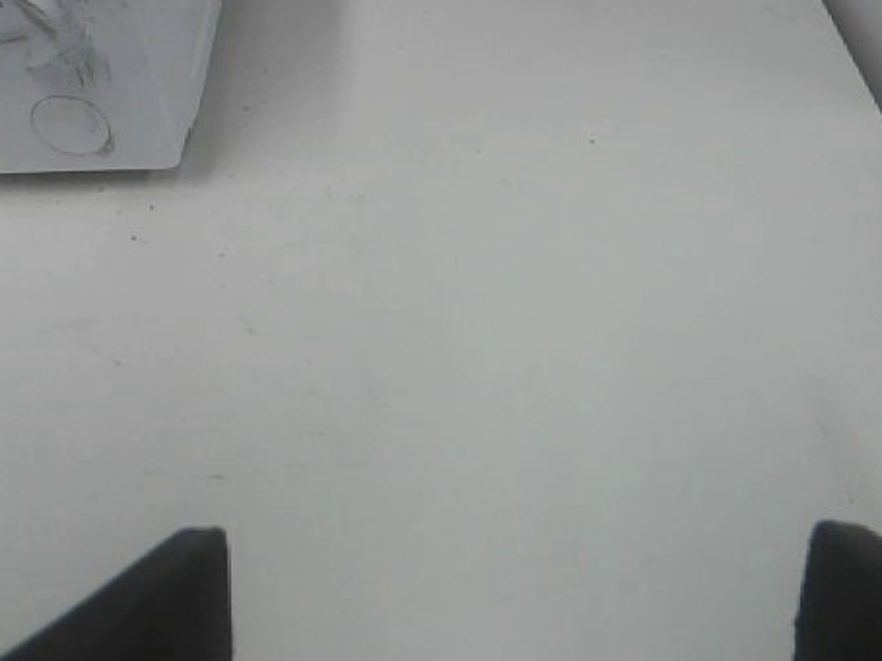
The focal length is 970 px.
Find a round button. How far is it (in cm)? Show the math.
Pixel: (70, 123)
Opposite edges: (32, 125), (107, 125)
Apparent span = 107 − 32 = 75 px
True span ≈ 3.6 cm
Distance = focal length × true span / apparent span = 970 × 3.6 / 75 = 46.6 cm
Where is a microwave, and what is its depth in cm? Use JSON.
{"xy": [57, 32], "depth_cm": 42.5}
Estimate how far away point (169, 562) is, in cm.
10.3
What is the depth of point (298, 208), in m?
0.516
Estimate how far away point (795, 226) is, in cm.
51.9
